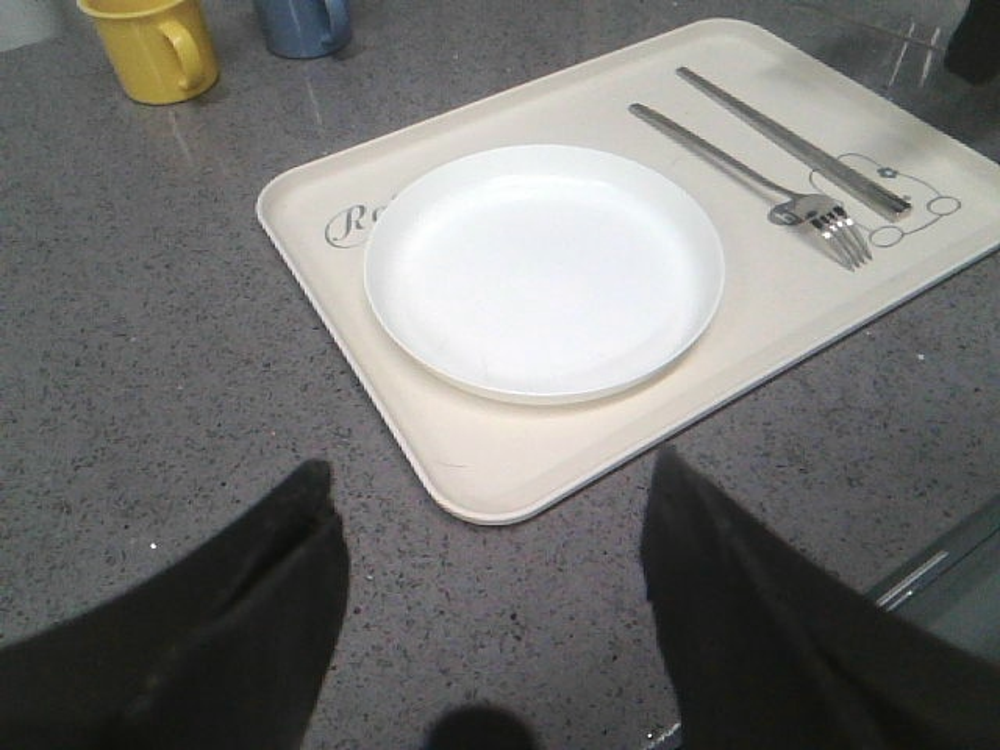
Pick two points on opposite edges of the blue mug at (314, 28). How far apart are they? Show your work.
Real size ≈ 6.3 cm
Opposite edges: (263, 28), (350, 28)
Size in pixels = 350 - 263 = 87 px
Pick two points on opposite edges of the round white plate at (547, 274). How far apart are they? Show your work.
Real size ≈ 18.1 cm
Opposite edges: (364, 274), (722, 274)
Size in pixels = 722 - 364 = 358 px
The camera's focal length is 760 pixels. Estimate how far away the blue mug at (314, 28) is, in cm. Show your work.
Depth = focal length × real size / size in pixels = 760 × 6.3 / 87 = 55.0 cm
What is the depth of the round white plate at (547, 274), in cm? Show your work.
Depth = focal length × real size / size in pixels = 760 × 18.1 / 358 = 38.4 cm
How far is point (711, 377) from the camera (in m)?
0.36
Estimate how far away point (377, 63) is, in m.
0.55
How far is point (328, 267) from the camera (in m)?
0.41
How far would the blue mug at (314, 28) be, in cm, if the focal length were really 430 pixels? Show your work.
Depth = focal length × real size / size in pixels = 430 × 6.3 / 87 = 31.1 cm
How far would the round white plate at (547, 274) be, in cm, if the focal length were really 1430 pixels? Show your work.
Depth = focal length × real size / size in pixels = 1430 × 18.1 / 358 = 72.3 cm
